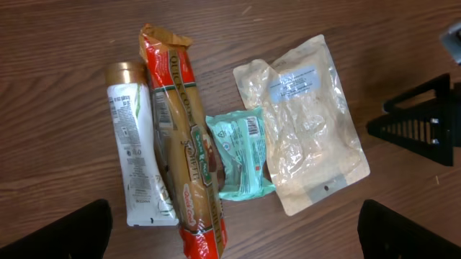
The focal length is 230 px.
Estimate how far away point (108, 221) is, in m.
0.094
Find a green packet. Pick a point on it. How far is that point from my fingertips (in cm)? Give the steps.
Where the fingertips would meet: pixel (229, 212), depth ≈ 9.5 cm
Green packet: pixel (238, 126), depth ≈ 32.2 cm
Forward = object depth − fingertip depth = 32.2 − 9.5 = 22.7 cm
Right of the fingertips ≈ 1.0 cm
Down from the fingertips ≈ -3.9 cm
Straight-line distance = √(forward² + right² + down²) = √(22.7² + 1.0² + (-3.9)²) = 23.1 cm
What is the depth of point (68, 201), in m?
0.312
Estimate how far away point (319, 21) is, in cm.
36.5
